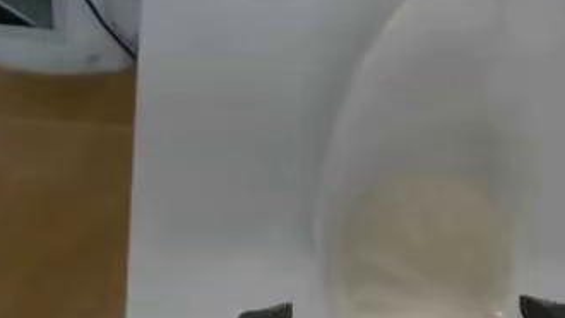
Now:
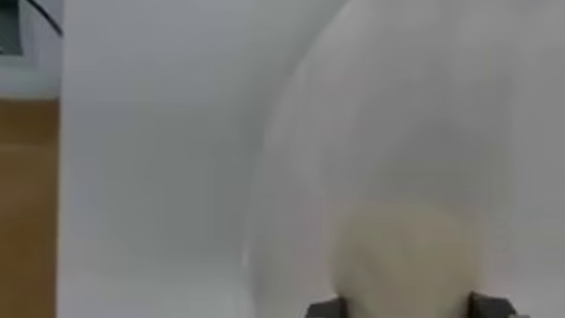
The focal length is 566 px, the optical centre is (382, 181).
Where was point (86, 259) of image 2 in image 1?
[159, 221]
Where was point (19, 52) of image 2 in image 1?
[51, 26]
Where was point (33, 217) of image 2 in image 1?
[55, 191]
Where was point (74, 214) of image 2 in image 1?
[148, 178]
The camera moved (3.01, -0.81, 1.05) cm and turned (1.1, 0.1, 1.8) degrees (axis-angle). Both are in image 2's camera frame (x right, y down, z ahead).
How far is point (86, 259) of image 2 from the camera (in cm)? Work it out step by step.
In image 1: (159, 221)
Lens distortion: small
Without the rotation = (159, 221) rotated by (-1.1, -0.1, -1.8) degrees = (159, 239)
Disparity in x = 159 - 86 = 73 px
Pixels from centre = 159 - 382 = -223 px
Depth = (focal length * move right - pixels from centre * move ahead) / disparity = (566 * 3.01 - (-223) * 1.05) / 73 = (1703.66 - (-234.15)) / 73 = 1937.81 / 73 = 26.5 cm
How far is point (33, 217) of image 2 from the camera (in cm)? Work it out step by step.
In image 1: (55, 191)
Lens distortion: small
Without the rotation = (55, 191) rotated by (-1.1, -0.1, -1.8) degrees = (54, 212)
Disparity in x = 54 - 33 = 21 px
Pixels from centre = 54 - 382 = -328 px
Depth = (focal length * move right - pixels from centre * move ahead) / disparity = (566 * 3.01 - (-328) * 1.05) / 21 = (1703.66 - (-344.4)) / 21 = 2048.06 / 21 = 97.5 cm
